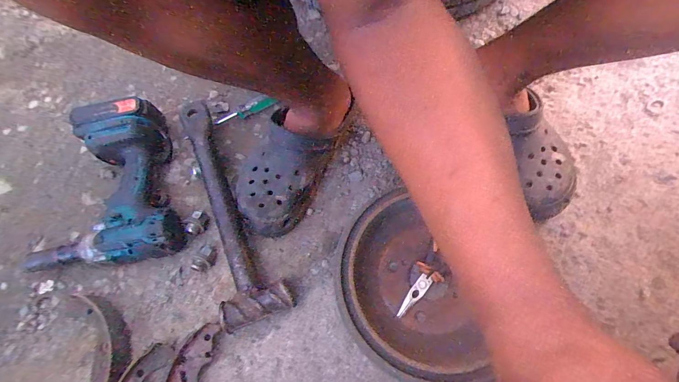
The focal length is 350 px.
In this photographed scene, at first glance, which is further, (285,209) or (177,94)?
(177,94)

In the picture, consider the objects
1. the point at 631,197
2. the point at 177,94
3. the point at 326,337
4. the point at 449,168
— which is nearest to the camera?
the point at 449,168

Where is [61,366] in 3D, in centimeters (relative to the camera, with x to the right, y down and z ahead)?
(-35.8, 22.5, 44.6)

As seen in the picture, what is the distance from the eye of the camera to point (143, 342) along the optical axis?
444mm

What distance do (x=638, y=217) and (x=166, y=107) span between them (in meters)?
0.736

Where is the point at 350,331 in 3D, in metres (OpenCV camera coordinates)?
(0.014, 0.180, 0.443)

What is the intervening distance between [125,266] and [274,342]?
242 mm

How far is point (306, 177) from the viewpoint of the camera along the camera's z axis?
0.488m

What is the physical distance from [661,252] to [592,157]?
6.00 inches

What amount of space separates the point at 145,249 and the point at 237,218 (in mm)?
127

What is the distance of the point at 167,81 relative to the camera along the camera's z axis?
2.018 feet

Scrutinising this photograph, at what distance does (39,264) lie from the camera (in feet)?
1.554

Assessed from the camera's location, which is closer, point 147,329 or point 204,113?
point 147,329

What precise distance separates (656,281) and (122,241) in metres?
0.697

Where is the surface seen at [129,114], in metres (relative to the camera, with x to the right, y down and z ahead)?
(-0.314, -0.113, 0.517)

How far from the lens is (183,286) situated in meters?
0.486

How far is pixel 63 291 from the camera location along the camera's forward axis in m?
0.486

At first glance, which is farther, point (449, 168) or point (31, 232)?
point (31, 232)

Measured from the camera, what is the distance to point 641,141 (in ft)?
1.726

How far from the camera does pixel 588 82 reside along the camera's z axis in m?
0.562

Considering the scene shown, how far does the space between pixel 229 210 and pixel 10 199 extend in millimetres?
369

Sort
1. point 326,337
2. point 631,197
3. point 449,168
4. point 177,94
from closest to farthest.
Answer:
point 449,168 < point 326,337 < point 631,197 < point 177,94

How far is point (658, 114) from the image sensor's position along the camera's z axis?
0.538 meters
